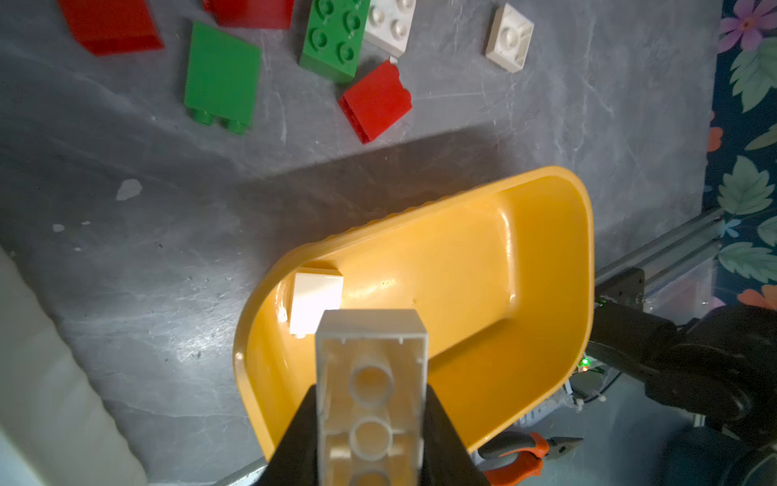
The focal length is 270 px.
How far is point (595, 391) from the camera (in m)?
0.333
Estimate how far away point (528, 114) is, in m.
0.238
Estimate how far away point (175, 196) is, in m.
0.153
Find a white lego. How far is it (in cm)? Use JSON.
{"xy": [315, 303], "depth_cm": 17.6}
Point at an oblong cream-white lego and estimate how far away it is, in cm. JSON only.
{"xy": [372, 349], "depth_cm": 6.6}
